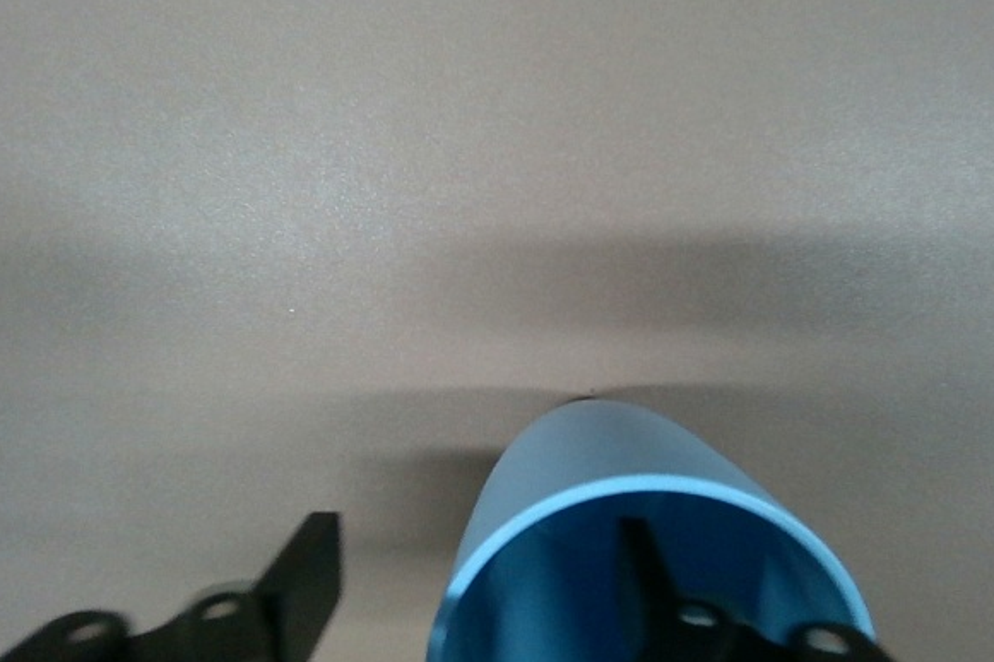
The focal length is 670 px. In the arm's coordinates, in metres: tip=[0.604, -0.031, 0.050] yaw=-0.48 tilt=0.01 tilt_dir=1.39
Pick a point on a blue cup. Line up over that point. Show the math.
Blue cup: pixel (531, 645)
Where the gripper would land: (477, 569)
Offset right in the picture ≈ 0.013 m
Offset up in the picture ≈ -0.023 m
Picture right, in the arm's axes = (cos(yaw), sin(yaw)) = (cos(-0.48), sin(-0.48)) = (0.887, -0.462)
Picture up, in the arm's axes = (-sin(yaw), cos(yaw)) = (0.462, 0.887)
Move = offset right * picture right + offset up * picture up = 0.013 * (0.887, -0.462) + (-0.023) * (0.462, 0.887) = (0.001, -0.026) m
Goal = tip + move = (0.604, -0.031) + (0.001, -0.026) = (0.605, -0.057) m
Length of the move = sqrt(0.001^2 + (-0.026)^2) = 0.026 m
Lined up already (within 0.02 m)? 0.026 >= 0.02, so no
